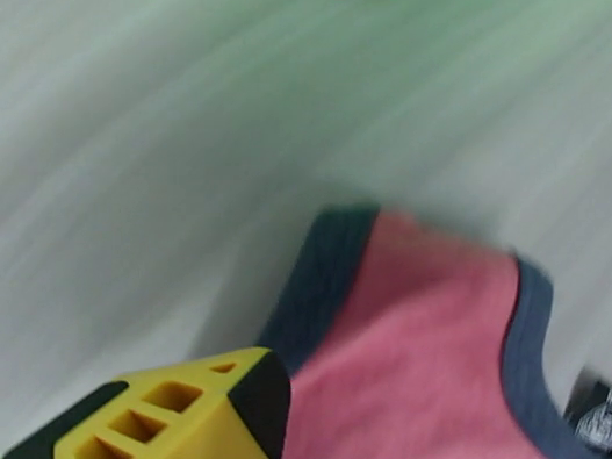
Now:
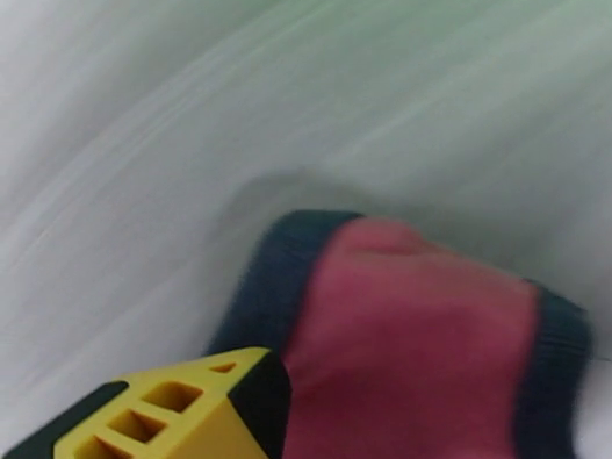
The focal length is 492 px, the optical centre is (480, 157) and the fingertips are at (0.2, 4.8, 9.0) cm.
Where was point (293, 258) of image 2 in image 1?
[341, 245]
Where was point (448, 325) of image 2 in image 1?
[453, 295]
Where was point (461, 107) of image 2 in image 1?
[426, 115]
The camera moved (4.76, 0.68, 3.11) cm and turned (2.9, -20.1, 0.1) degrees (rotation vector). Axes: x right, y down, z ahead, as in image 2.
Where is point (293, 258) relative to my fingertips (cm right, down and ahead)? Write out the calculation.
In image 1: (341, 245)
Lens distortion: small
Corrected for the turn = (341, 245) rotated by (-2.9, 20.1, -0.1) degrees = (517, 268)
Shift in x = 517 - 293 = 224 px
Pixels from centre = 517 - 480 = 37 px
Depth = (focal length × move right - pixels from centre × move ahead) / shift = (492 × 4.76 - 37 × 3.11) / 224 = (2341.92 - 115.07) / 224 = 2226.85 / 224 = 9.9 cm
Right of the camera ≈ -4.1 cm
Down from the camera ≈ 2.2 cm
Offset = (right, down, depth) - fingertips = (-4.1, 2.2, 9.9) - (0.2, 4.8, 9.0) = (-4.3, -2.6, 0.9) cm
Is that point where the fingertips would close? no
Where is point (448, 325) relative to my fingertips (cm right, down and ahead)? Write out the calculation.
In image 1: (453, 295)
Lens distortion: small
Corrected for the turn = (453, 295) rotated by (-2.9, 20.1, -0.1) degrees = (631, 329)
Shift in x = 631 - 448 = 183 px
Pixels from centre = 631 - 480 = 151 px
Depth = (focal length × move right - pixels from centre × move ahead) / shift = (492 × 4.76 - 151 × 3.11) / 183 = (2341.92 - 469.61) / 183 = 1872.31 / 183 = 10.2 cm
Right of the camera ≈ -0.7 cm
Down from the camera ≈ 3.7 cm
Offset = (right, down, depth) - fingertips = (-0.7, 3.7, 10.2) - (0.2, 4.8, 9.0) = (-0.9, -1.1, 1.2) cm
Is that point where the fingertips would close? no
